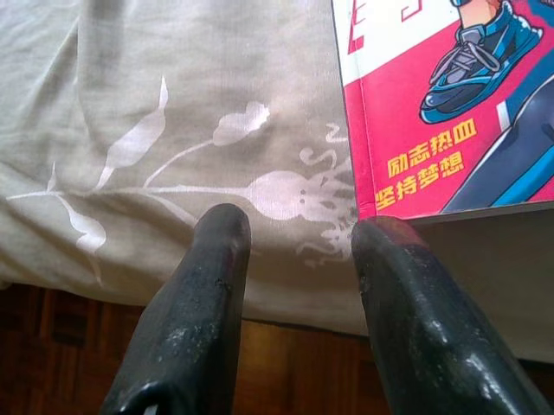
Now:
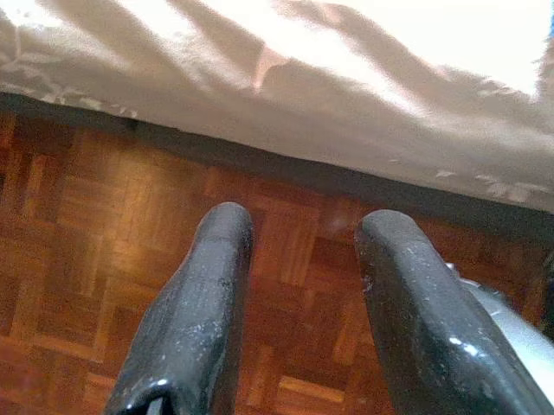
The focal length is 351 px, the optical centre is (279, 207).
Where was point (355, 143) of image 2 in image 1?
hidden
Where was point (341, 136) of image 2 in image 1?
hidden
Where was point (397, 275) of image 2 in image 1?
on the gripper
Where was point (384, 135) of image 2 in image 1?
hidden
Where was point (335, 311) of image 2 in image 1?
out of view
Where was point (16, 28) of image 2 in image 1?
out of view
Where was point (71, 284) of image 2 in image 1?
out of view
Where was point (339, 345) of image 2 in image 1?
out of view
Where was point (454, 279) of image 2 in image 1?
on the gripper
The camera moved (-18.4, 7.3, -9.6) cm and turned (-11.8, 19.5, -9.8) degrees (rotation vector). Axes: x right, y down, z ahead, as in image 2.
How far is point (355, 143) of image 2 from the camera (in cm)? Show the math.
Match in image 1: hidden, so can't triangulate
Depth by eye ≈ 28.5 cm
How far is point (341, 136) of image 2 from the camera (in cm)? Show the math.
Match in image 1: hidden, so can't triangulate
Depth by eye ≈ 27.9 cm
